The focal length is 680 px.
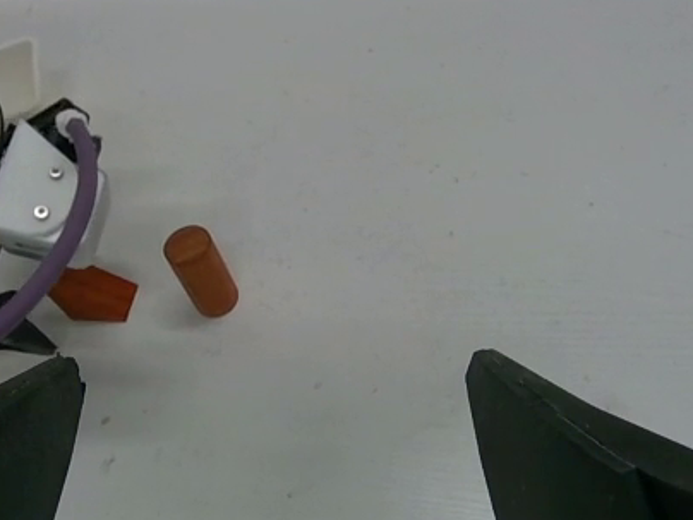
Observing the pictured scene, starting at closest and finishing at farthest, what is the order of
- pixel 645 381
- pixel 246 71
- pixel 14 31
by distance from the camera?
pixel 645 381 < pixel 246 71 < pixel 14 31

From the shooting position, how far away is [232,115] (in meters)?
0.53

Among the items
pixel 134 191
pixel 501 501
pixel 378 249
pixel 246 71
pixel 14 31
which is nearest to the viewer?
pixel 501 501

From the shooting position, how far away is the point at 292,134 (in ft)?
1.66

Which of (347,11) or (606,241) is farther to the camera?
(347,11)

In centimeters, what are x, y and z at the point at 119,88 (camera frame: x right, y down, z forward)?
(-19.5, -14.7, 57.2)

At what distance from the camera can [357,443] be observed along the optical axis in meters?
0.36

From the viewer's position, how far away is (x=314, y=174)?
0.48 metres

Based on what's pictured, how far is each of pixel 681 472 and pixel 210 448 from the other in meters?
0.32

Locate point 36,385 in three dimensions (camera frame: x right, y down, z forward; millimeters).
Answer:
(-57, 23, 120)

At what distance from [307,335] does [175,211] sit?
14.7 cm

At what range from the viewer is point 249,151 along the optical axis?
0.50 meters

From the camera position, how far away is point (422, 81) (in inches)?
20.34

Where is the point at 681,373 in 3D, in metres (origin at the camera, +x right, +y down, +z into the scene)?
(0.172, 0.058, 0.359)

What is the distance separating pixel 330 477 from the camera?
0.35 meters

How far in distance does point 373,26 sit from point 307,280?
25.1 centimetres

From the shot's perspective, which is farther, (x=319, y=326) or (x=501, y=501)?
(x=319, y=326)

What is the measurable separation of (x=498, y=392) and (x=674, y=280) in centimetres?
30.4

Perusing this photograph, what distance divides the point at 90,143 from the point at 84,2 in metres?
0.45

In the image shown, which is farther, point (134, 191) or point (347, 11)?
point (347, 11)

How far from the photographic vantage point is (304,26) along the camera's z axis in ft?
1.90

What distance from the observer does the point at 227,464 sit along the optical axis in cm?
36.3

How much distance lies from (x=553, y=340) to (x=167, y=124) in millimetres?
335
